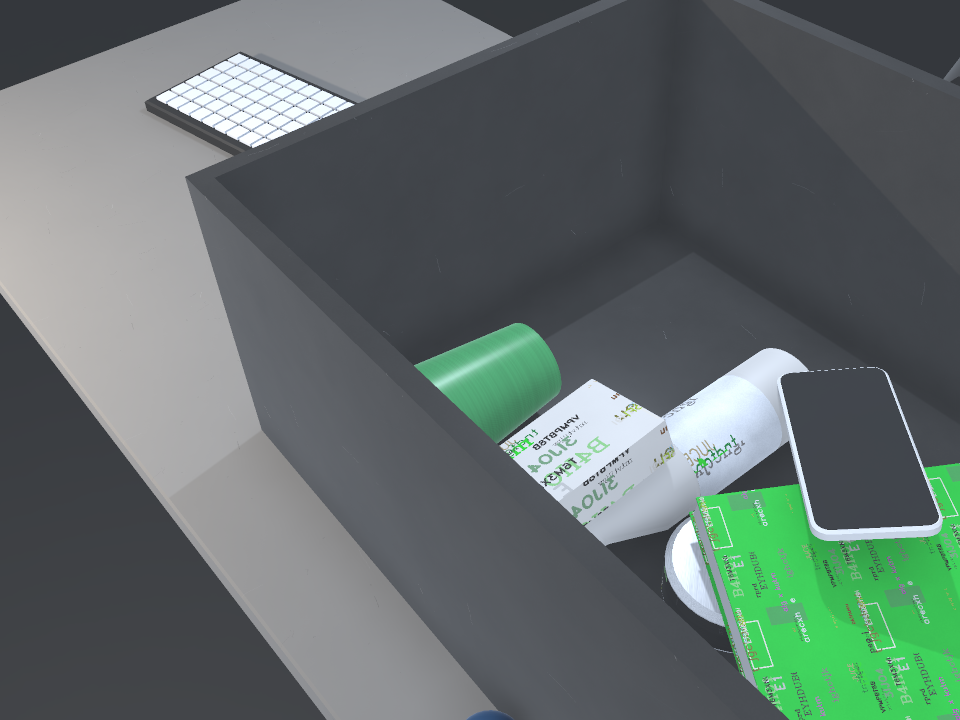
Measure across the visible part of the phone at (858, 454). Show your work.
Physical size ≈ 7.1 cm
Opposite edges: (796, 469), (913, 441)
Apparent size = √((913 - 796)² + (469 - 441)²) = 120 px
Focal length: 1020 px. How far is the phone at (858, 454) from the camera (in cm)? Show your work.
Depth = focal length × physical size / apparent size = 1020 × 7.1 / 120 = 60.4 cm
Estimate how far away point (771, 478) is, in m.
0.681
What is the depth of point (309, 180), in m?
0.626
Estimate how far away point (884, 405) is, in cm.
62.0
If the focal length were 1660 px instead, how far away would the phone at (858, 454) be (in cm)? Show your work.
Depth = focal length × physical size / apparent size = 1660 × 7.1 / 120 = 98.2 cm
